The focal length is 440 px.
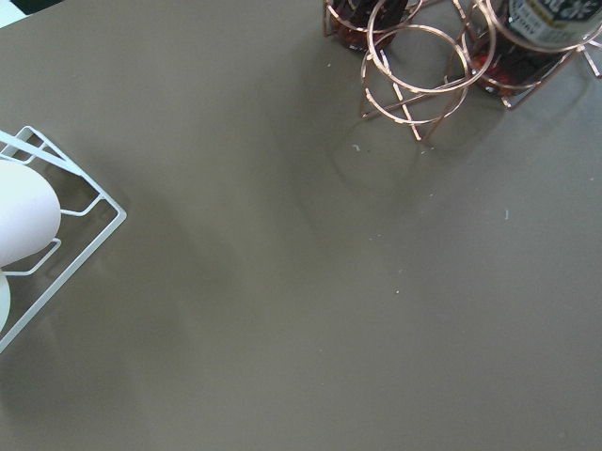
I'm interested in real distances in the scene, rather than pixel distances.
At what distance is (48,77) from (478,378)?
1.622 ft

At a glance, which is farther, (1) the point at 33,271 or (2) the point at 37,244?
(1) the point at 33,271

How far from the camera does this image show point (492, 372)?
0.376m

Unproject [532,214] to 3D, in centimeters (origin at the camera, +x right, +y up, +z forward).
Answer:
(20.8, 1.2, 39.3)

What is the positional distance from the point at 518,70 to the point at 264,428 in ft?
1.205

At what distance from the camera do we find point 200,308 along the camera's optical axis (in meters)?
0.397

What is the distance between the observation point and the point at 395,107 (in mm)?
412

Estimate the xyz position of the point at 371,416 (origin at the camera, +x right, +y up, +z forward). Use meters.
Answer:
(0.060, -0.163, 0.377)

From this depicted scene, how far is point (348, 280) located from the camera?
39.4 cm

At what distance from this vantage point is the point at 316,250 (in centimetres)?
39.9

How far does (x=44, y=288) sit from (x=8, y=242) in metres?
0.135

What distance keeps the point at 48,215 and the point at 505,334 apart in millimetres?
381

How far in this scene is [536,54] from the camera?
1.069ft

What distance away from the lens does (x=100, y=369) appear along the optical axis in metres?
0.394

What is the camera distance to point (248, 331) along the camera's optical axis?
1.287ft

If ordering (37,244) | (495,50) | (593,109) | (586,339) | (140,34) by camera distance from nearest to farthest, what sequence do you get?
(37,244) → (495,50) → (586,339) → (593,109) → (140,34)

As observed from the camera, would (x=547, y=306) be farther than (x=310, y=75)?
No

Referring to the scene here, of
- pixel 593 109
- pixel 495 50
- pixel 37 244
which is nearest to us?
pixel 37 244

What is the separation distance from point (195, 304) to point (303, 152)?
0.172 metres

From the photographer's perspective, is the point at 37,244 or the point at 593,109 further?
the point at 593,109

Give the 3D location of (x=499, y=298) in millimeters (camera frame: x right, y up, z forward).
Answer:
(174, -62, 384)

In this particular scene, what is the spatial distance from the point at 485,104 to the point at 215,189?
265 mm

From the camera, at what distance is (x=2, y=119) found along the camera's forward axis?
430 mm
